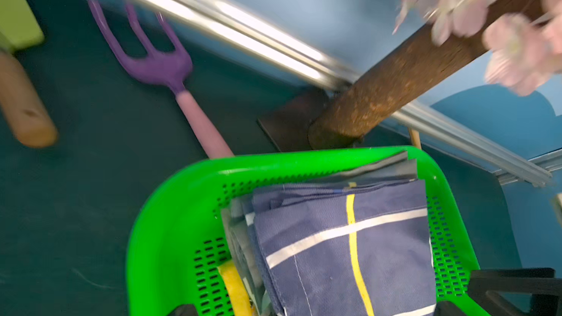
Could you estimate how far the rail at column 233, row 21 is from the fingertips of the gripper? (Unit: centimeters)
~26.7 centimetres

